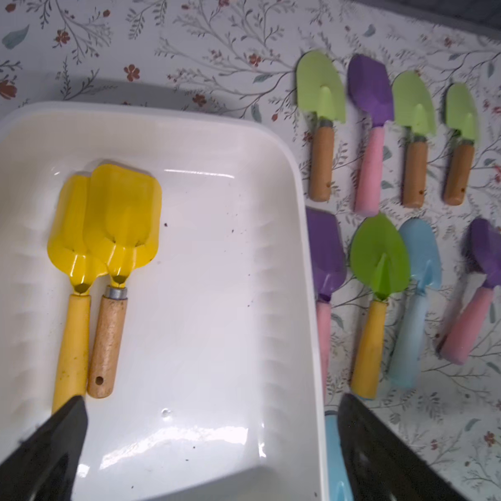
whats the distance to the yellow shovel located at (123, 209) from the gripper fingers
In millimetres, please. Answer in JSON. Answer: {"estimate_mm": 184}
